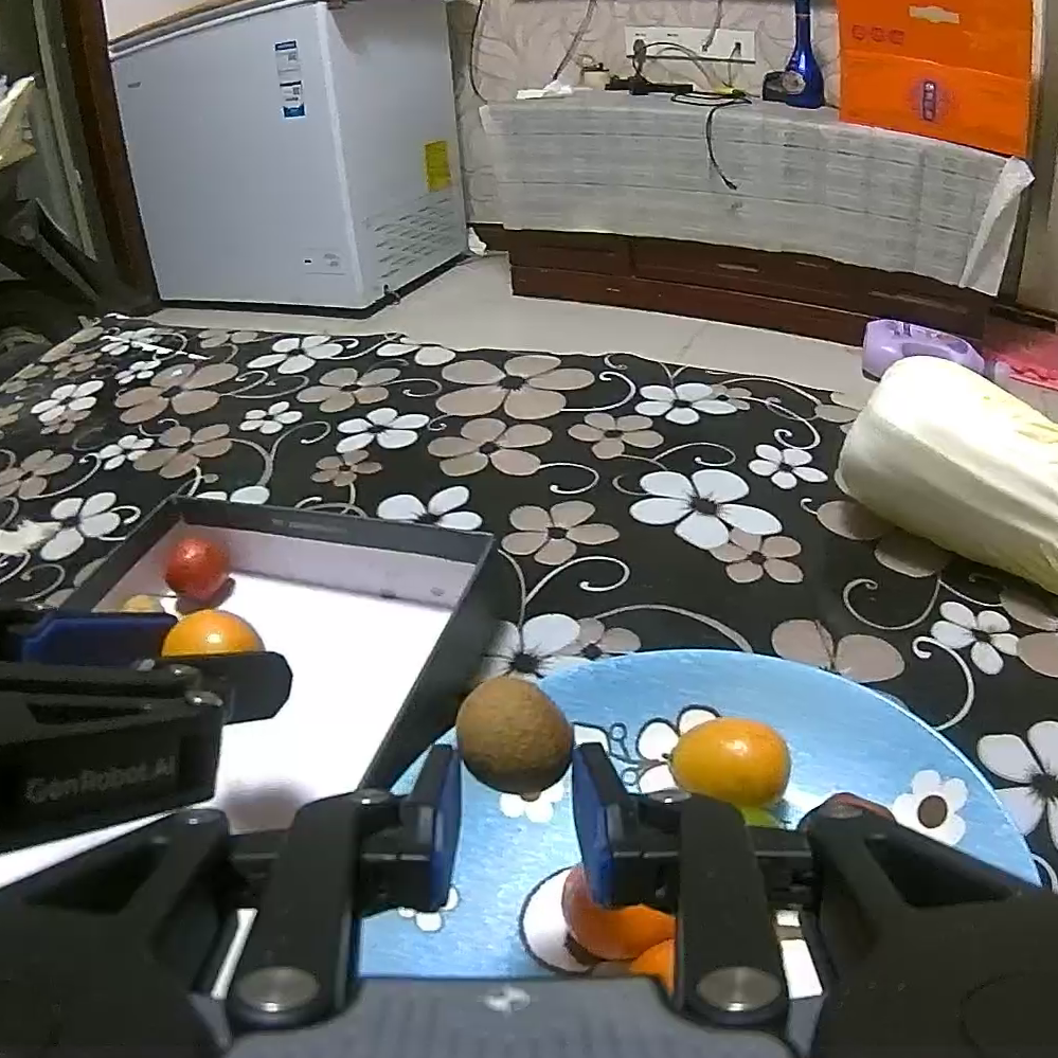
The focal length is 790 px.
- need width of the brown round fruit seen at [515, 736]
Report lengths in mm. Use a full sentence.
- The physical width of the brown round fruit seen at [515, 736] comes out to 24 millimeters.
- How far is the small orange fruit seen at [732, 763] located from the brown round fruit seen at [515, 736], in mm? Use a full sentence.
- The real-world distance between the small orange fruit seen at [732, 763] and the brown round fruit seen at [515, 736] is approximately 115 millimeters.
- As seen in the photo, which lies farther from the camera: the brown round fruit seen at [515, 736] or the blue flowered plate seen at [848, 704]? Use a full sentence.
- Comparing the blue flowered plate seen at [848, 704] and the brown round fruit seen at [515, 736], the more distant object is the blue flowered plate.
